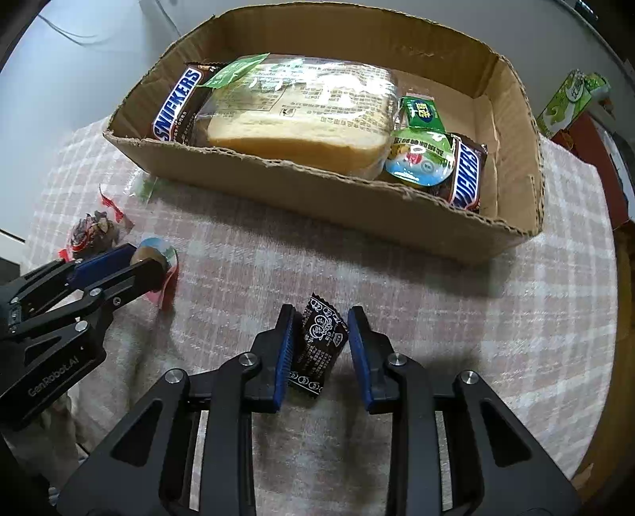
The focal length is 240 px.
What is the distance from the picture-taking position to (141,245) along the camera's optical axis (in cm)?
14.0

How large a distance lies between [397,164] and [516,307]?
4.73 inches

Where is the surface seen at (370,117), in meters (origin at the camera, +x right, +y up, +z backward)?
(0.027, 0.068, -0.109)

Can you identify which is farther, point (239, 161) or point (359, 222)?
point (359, 222)

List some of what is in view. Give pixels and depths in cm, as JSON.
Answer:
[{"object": "black sachet", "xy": [320, 349], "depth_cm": 11.5}, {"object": "cardboard box", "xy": [318, 199], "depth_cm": 10.3}]

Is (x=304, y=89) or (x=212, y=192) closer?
(x=304, y=89)

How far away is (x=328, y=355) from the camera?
11.5cm

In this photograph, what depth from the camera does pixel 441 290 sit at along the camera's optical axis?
4.96 inches

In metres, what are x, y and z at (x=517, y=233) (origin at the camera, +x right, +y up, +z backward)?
(0.073, 0.006, -0.067)

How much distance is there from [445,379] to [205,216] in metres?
0.159

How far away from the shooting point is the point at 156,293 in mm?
136

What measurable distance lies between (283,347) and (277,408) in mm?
27

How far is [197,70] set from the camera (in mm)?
113

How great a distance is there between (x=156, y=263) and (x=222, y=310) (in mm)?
52

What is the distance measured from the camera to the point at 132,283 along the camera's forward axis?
0.346 feet

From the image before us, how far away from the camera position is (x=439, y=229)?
0.090 meters

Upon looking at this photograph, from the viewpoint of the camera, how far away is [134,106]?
120mm

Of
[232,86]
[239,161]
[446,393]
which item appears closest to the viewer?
[446,393]
